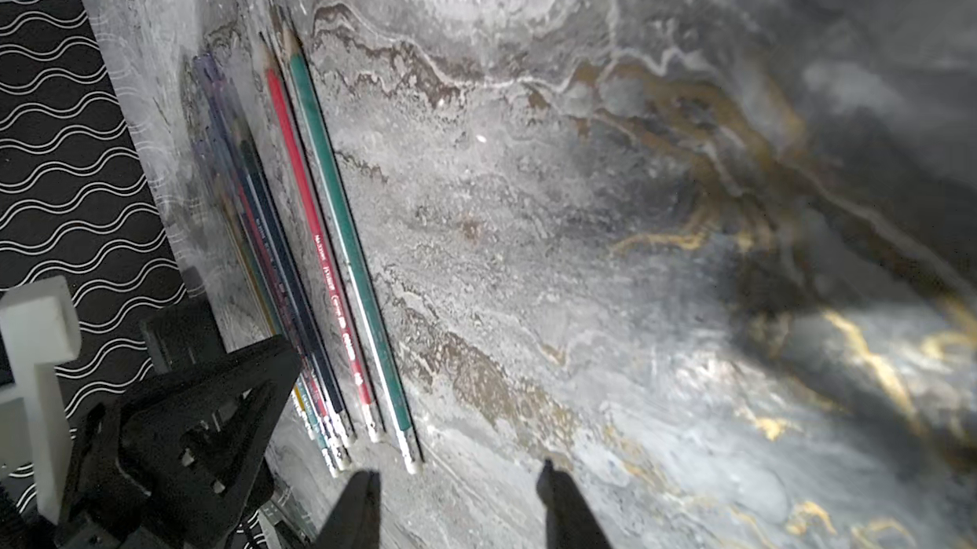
- How far is the green pencil @ <353, 261> from where the picture was taken? Roughly is fine.
- Approximately 8 inches.
- What's the lateral misalignment of the green pencil @ <353, 261> relative to the jaws? Roughly is fine.
- Left: 2 inches.
